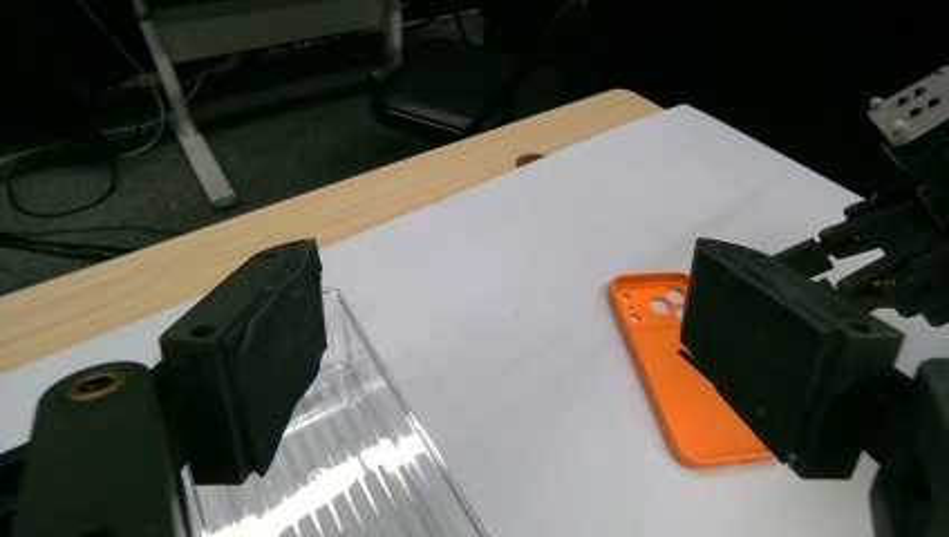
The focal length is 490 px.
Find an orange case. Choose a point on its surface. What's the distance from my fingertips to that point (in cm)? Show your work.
Where the fingertips would meet: at (518, 296), depth ≈ 11.2 cm
Orange case: at (710, 439), depth ≈ 31.4 cm
Forward = object depth − fingertip depth = 31.4 − 11.2 = 20.2 cm
Right of the fingertips ≈ 14.5 cm
Down from the fingertips ≈ 10.5 cm
Total distance = √(forward² + right² + down²) = √(20.2² + 14.5² + 10.5²) = 27.0 cm
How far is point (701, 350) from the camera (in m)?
0.10
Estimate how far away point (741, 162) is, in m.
0.55
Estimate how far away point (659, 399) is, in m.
0.32
